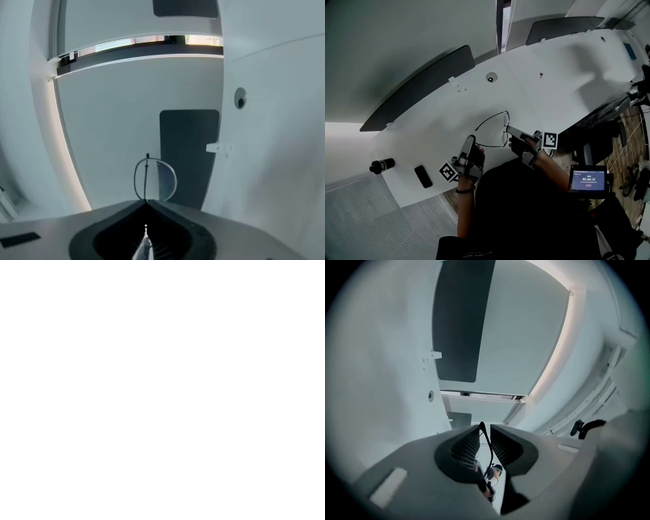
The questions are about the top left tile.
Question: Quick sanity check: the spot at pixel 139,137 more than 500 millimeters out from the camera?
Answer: yes

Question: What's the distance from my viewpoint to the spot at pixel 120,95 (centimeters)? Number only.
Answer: 64.4

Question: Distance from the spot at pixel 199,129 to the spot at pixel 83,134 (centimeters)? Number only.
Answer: 71.3

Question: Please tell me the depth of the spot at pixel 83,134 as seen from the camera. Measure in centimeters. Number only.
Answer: 70.3

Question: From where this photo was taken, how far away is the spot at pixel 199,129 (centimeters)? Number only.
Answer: 48.7

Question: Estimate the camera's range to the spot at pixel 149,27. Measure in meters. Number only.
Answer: 0.582

